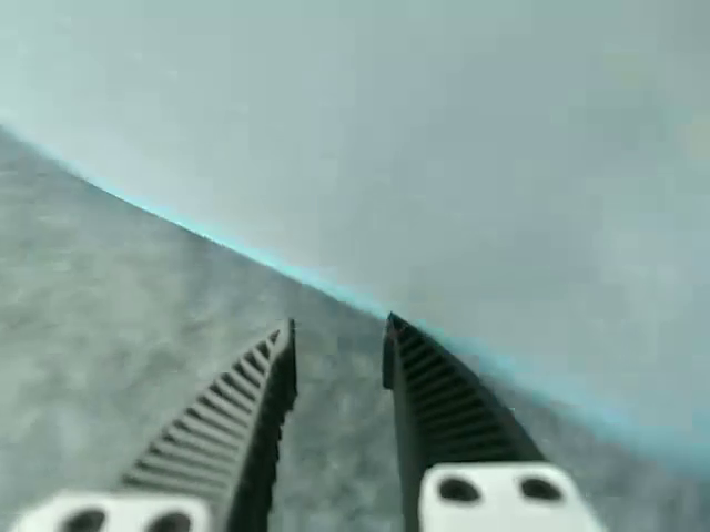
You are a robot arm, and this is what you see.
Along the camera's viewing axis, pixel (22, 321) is 6.7 inches out.
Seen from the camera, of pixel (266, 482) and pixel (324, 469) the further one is pixel (324, 469).
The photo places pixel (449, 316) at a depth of 5.7 inches.
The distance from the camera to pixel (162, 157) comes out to 6.5 inches.
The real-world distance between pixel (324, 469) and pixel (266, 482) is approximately 2.1 inches.
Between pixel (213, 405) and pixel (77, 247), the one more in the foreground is pixel (213, 405).
